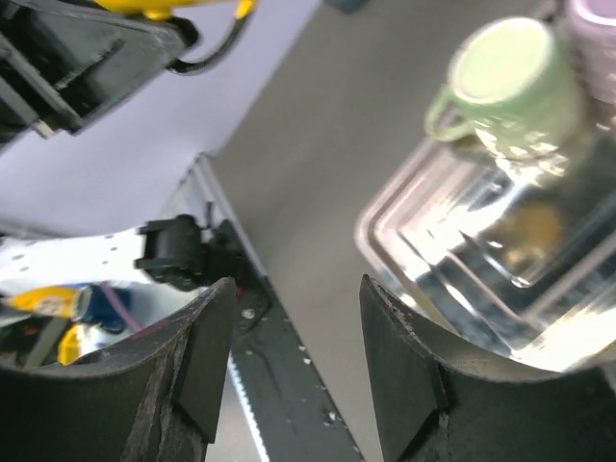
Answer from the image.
The mug at x=514, y=90 has a width of 11.6 cm.
The handle and the mug at x=514, y=90 differ in depth, and the closer of them is the mug.
Straight-line distance, the mug at x=514, y=90 to the handle at x=454, y=132: 11.1 cm.
